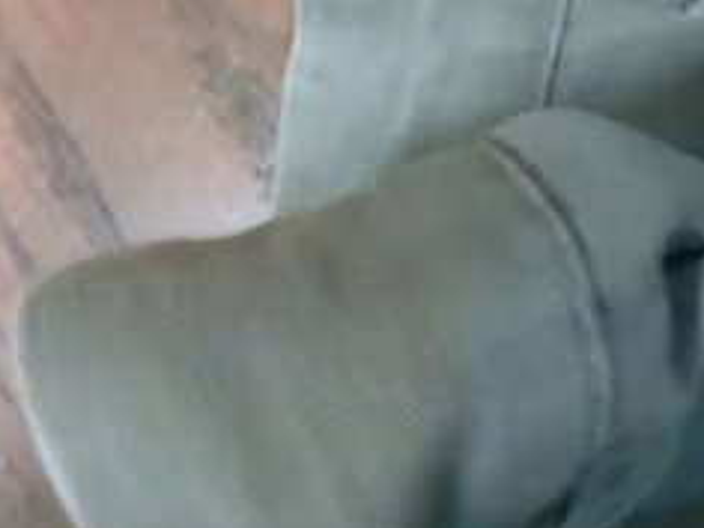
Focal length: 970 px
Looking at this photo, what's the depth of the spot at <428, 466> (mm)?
That's 75mm.

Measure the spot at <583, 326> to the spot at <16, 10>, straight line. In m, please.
They're about 0.129m apart.

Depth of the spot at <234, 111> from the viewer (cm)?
16.4cm from the camera.

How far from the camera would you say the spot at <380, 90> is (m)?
Around 0.127m.

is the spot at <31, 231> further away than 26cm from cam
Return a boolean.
false

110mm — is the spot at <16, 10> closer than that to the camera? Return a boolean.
false

